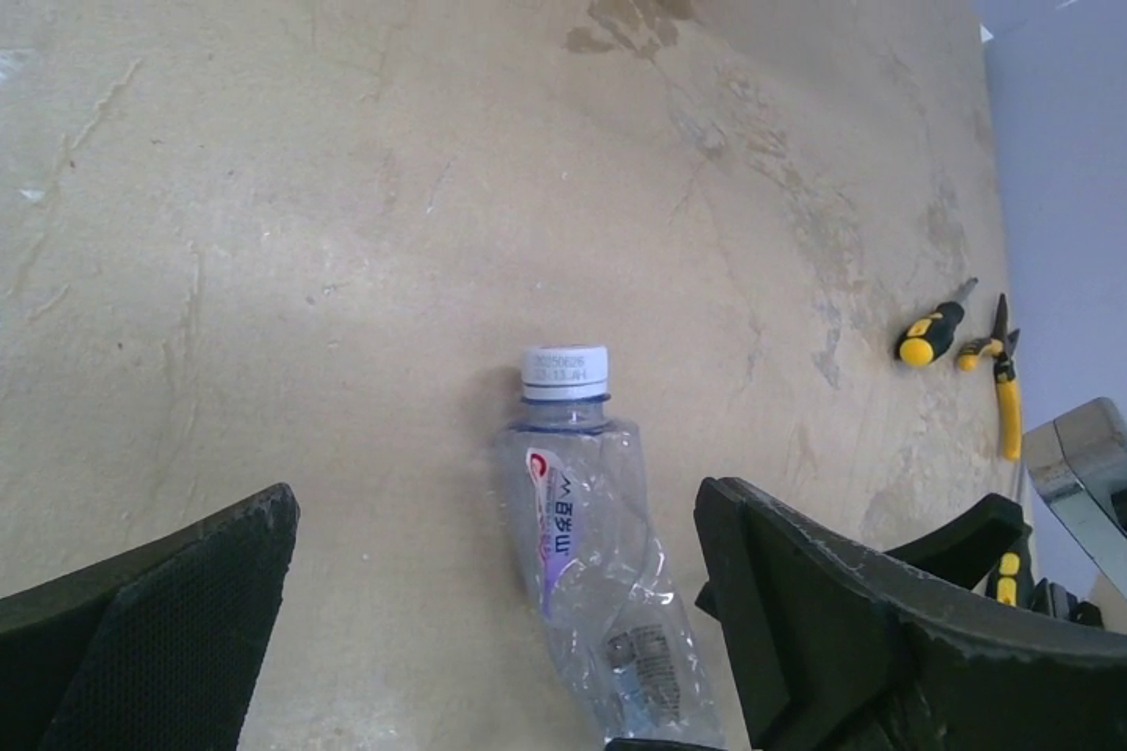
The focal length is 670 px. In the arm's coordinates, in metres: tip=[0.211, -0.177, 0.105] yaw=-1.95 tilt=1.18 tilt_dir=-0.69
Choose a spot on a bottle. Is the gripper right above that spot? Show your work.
Bottle: at (590, 556)
Where the gripper would land: (342, 506)
Offset right in the image ≈ 0.081 m
Offset up in the image ≈ -0.016 m
Image right, in the arm's axes = (cos(yaw), sin(yaw)) = (cos(-1.95), sin(-1.95)) = (-0.370, -0.929)
Image up, in the arm's axes = (-sin(yaw), cos(yaw)) = (0.929, -0.370)
Move = offset right · image right + offset up · image up = 0.081 · (-0.370, -0.929) + (-0.016) · (0.929, -0.370) = (-0.045, -0.069) m
New position = tip + move = (0.211, -0.177) + (-0.045, -0.069) = (0.166, -0.246) m
Distance to move = √((-0.045)² + (-0.069)²) = 0.082 m
Lined up (within 0.02 m)? 0.082 ≥ 0.02, so no
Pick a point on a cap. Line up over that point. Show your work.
Cap: at (564, 374)
Where the gripper would land: (342, 506)
Offset right in the image ≈ 0.063 m
Offset up in the image ≈ 0.047 m
Image right, in the arm's axes = (cos(yaw), sin(yaw)) = (cos(-1.95), sin(-1.95)) = (-0.370, -0.929)
Image up, in the arm's axes = (-sin(yaw), cos(yaw)) = (0.929, -0.370)
Move = offset right · image right + offset up · image up = 0.063 · (-0.370, -0.929) + 0.047 · (0.929, -0.370) = (0.020, -0.076) m
New position = tip + move = (0.211, -0.177) + (0.020, -0.076) = (0.231, -0.253) m
Distance to move = √(0.020² + (-0.076)²) = 0.079 m
Lined up to begin with (within 0.02 m)? 0.079 ≥ 0.02, so no
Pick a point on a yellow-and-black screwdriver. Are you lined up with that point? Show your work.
Yellow-and-black screwdriver: at (927, 340)
Where the gripper would land: (342, 506)
Offset right in the image ≈ 0.398 m
Offset up in the image ≈ 0.126 m
Image right, in the arm's axes = (cos(yaw), sin(yaw)) = (cos(-1.95), sin(-1.95)) = (-0.370, -0.929)
Image up, in the arm's axes = (-sin(yaw), cos(yaw)) = (0.929, -0.370)
Move = offset right · image right + offset up · image up = 0.398 · (-0.370, -0.929) + 0.126 · (0.929, -0.370) = (-0.030, -0.416) m
New position = tip + move = (0.211, -0.177) + (-0.030, -0.416) = (0.181, -0.593) m
Distance to move = √((-0.030)² + (-0.416)²) = 0.417 m
Lined up (within 0.02 m)? 0.417 ≥ 0.02, so no
